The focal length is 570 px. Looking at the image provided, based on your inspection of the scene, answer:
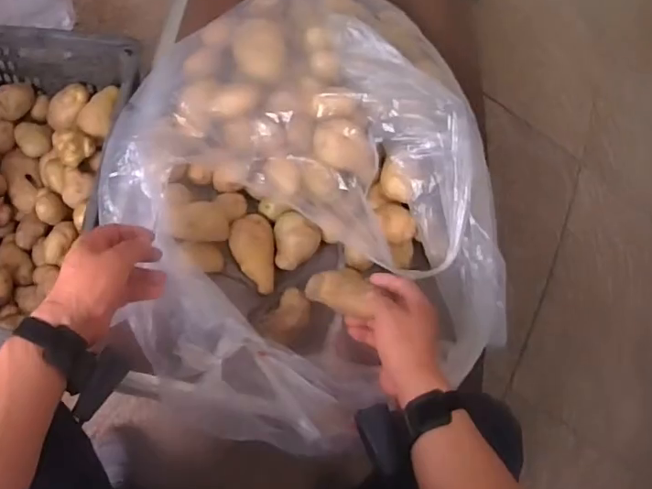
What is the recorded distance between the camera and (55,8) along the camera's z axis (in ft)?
3.227

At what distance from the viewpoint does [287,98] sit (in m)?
0.742

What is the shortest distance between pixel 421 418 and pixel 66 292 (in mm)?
343

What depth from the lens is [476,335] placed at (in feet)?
2.297

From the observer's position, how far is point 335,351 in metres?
0.700

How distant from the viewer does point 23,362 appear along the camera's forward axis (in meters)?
0.390

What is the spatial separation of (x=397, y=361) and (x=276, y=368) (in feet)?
0.486

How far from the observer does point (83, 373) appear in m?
0.451

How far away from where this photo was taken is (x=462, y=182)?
695 millimetres

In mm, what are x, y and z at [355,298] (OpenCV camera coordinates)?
(34, 59, 620)

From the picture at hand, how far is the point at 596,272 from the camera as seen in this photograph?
1.234 m

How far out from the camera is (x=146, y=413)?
893mm

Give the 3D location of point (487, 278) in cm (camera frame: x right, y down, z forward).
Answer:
(21.0, 4.5, 70.6)

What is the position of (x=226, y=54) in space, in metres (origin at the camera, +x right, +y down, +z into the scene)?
(-0.138, -0.277, 0.779)
